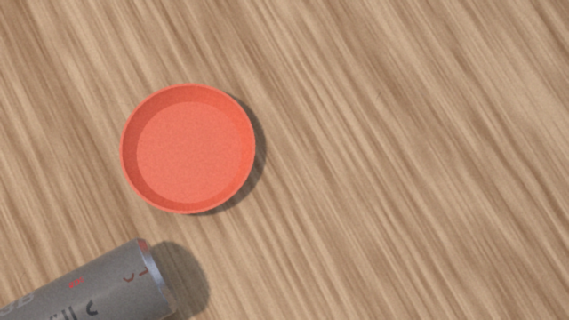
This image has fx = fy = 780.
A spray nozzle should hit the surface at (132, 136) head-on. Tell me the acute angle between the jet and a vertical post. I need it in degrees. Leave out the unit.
53
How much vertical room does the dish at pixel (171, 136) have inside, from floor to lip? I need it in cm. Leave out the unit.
1
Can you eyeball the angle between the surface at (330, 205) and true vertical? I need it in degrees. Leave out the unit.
90
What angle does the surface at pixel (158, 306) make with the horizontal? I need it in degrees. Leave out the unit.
54
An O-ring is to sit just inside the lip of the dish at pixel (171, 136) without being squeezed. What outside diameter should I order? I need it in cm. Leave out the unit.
9
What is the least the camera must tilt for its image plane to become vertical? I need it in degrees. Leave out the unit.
75
